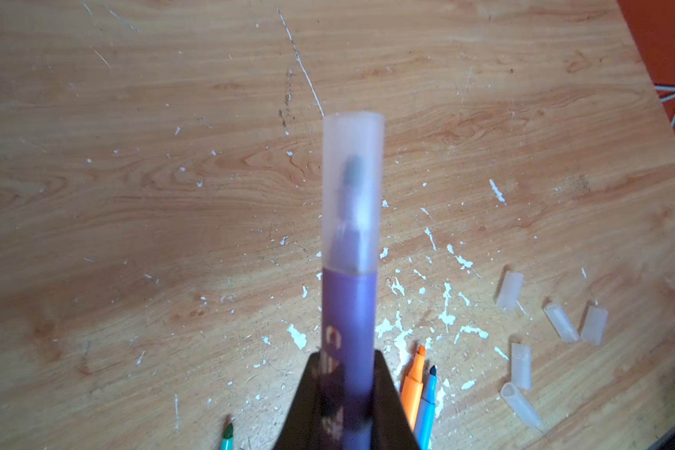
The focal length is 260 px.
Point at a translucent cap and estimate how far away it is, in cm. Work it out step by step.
Location: (353, 131)
Endpoints: (322, 191), (380, 193)
Apparent span = √((380 - 322)² + (193 - 191)²) = 58 px
Real span ≈ 1.5 cm
Distance from the camera = focal length · real span / apparent span = 260 · 1.5 / 58 = 6.7 cm
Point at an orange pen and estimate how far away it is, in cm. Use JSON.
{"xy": [413, 382], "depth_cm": 22.1}
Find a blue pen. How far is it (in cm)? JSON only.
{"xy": [425, 414], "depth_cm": 21.7}
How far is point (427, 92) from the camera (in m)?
0.297
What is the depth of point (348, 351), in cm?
6.9
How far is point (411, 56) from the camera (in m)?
0.300
